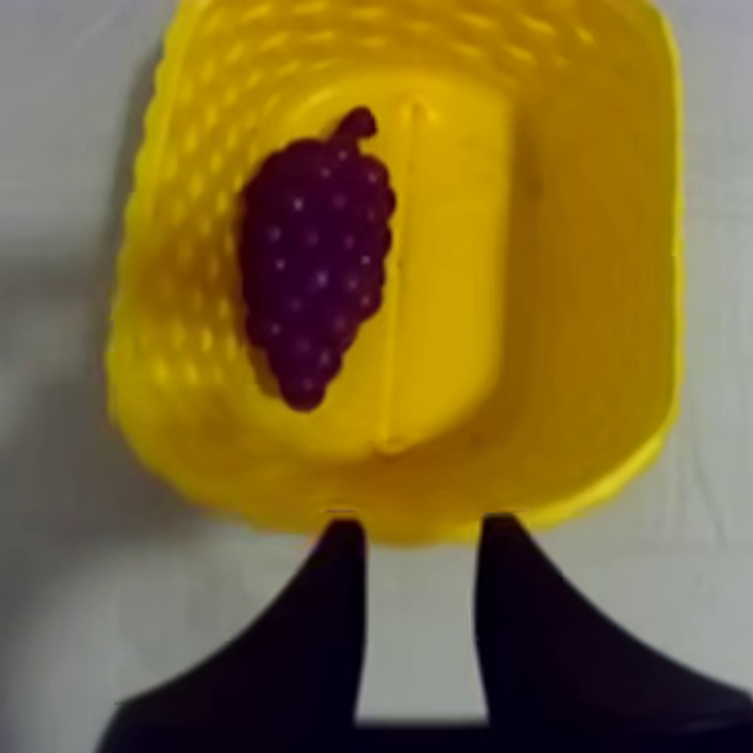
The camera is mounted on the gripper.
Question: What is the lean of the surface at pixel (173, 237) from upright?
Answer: approximately 9°

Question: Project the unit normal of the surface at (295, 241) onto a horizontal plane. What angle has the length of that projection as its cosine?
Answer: approximately 77°

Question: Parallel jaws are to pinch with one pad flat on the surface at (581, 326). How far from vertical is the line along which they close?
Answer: approximately 75°

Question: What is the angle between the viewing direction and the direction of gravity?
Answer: approximately 5°

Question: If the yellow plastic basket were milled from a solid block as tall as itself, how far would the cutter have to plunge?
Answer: approximately 10.9 cm

